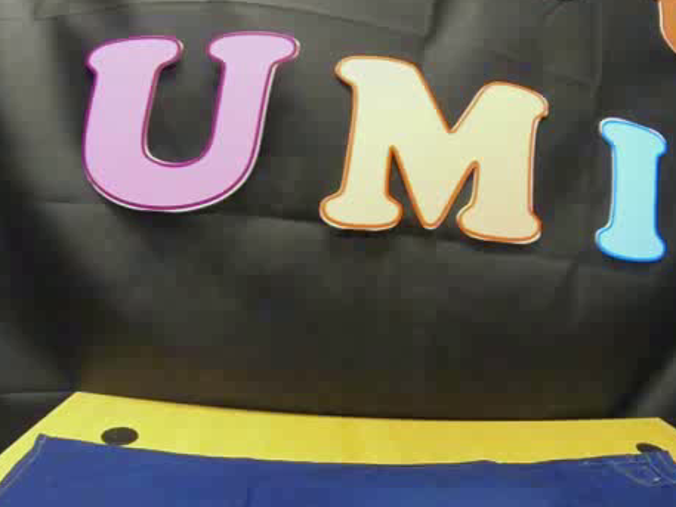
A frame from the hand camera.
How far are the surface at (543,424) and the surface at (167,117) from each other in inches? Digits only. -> 30.0
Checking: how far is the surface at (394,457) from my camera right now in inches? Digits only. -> 21.3
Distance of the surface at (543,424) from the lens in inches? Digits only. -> 25.6
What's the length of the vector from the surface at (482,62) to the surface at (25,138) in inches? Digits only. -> 26.2
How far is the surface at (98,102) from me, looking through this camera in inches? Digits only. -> 23.0
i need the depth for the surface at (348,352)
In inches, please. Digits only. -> 25.2
